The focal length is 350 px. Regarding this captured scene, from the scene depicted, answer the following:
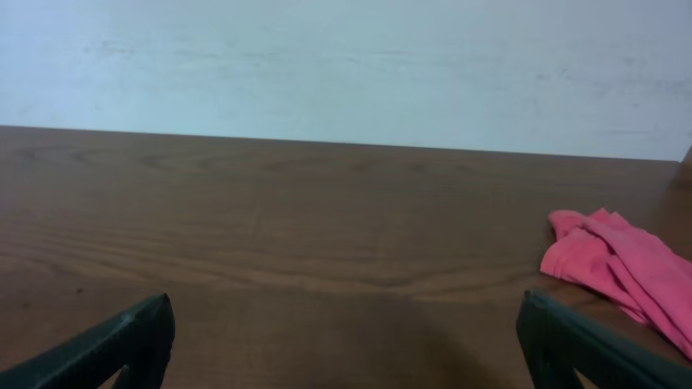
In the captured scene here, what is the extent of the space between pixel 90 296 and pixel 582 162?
0.691m

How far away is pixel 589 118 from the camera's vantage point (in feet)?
1.837

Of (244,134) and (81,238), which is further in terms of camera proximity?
(244,134)

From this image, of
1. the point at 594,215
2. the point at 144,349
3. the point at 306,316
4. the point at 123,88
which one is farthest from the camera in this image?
the point at 123,88

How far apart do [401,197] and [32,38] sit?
0.631 meters

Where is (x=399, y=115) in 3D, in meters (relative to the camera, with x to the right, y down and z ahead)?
(0.092, -0.126, 0.569)

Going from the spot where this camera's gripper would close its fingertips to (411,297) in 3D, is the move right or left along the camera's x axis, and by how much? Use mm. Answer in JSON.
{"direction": "right", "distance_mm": 63}

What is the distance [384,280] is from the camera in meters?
0.337

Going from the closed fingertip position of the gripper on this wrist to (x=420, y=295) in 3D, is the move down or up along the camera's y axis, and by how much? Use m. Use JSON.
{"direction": "down", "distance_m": 0.060}

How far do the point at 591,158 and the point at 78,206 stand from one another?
767 millimetres

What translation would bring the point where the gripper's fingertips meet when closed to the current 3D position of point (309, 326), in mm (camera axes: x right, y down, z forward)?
(-27, 76, 195)

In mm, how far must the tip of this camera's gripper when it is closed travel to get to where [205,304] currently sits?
249

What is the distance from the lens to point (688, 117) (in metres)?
0.550

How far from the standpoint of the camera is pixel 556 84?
0.538 m

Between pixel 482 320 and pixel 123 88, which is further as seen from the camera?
pixel 123 88

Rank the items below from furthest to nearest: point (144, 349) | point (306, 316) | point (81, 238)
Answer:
point (81, 238), point (306, 316), point (144, 349)

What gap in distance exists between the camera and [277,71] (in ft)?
1.796

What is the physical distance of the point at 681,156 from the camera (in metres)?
0.582

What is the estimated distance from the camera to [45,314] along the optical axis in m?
0.288

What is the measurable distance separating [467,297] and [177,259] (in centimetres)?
28.3

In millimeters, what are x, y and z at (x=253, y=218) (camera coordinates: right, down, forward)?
(-105, 30, 413)

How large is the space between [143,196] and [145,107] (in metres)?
0.228

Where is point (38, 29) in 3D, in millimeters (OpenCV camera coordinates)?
(-479, -257, 547)

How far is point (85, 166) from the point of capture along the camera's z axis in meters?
0.506

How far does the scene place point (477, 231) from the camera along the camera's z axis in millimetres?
406

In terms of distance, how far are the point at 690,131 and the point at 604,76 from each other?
18.3 centimetres
